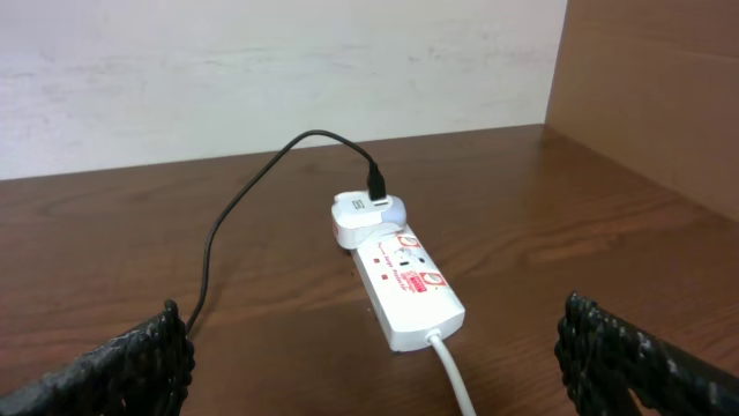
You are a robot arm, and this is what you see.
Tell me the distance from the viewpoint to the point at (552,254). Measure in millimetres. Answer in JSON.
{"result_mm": 382}

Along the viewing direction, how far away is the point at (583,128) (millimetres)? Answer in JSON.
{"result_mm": 611}

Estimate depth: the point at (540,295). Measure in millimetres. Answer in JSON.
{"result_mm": 335}

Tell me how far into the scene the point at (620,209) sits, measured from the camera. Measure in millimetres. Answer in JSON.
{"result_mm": 453}

